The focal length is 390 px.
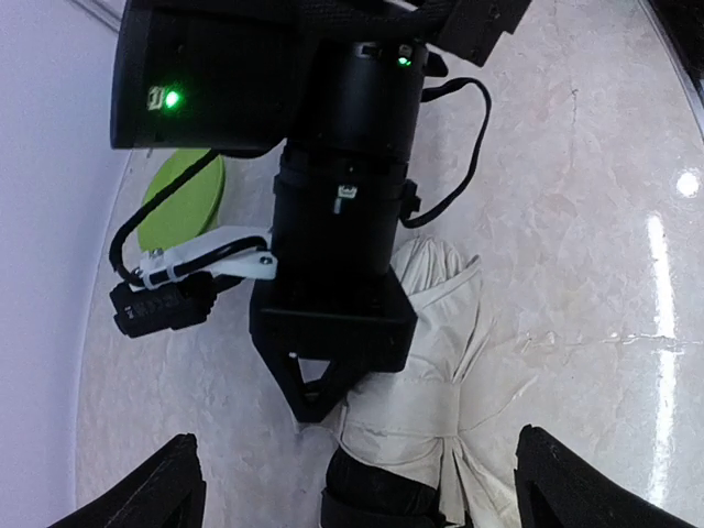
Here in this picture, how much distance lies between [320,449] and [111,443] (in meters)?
0.307

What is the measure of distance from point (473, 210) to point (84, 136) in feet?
1.946

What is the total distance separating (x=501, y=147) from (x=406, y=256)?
0.132 m

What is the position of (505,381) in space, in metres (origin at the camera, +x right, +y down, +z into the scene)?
(0.094, 0.072, 0.220)

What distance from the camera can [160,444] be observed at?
1.104 ft

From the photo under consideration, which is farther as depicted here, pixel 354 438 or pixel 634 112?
pixel 634 112

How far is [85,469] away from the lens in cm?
39.7

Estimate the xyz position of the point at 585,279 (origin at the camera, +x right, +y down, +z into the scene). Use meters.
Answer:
(0.145, 0.010, 0.213)

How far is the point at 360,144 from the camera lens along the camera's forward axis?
0.142m

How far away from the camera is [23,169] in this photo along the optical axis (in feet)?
1.343

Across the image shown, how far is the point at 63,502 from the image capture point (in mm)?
405

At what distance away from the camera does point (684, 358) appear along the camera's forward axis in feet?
0.553

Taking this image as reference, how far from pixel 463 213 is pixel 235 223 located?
8.57 inches

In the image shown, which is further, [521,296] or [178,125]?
[521,296]

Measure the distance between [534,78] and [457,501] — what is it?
31.2cm

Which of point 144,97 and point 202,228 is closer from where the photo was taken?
point 144,97

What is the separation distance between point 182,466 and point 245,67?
0.115 meters

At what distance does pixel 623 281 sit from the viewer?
0.660 feet

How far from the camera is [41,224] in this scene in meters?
0.440

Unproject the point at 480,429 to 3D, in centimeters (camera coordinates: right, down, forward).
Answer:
(7.9, 10.2, 21.7)

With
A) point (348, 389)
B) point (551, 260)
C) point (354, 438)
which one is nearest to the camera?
point (354, 438)

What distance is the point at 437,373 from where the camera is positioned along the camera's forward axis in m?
0.188

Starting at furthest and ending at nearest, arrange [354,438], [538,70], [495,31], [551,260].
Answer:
1. [538,70]
2. [551,260]
3. [354,438]
4. [495,31]
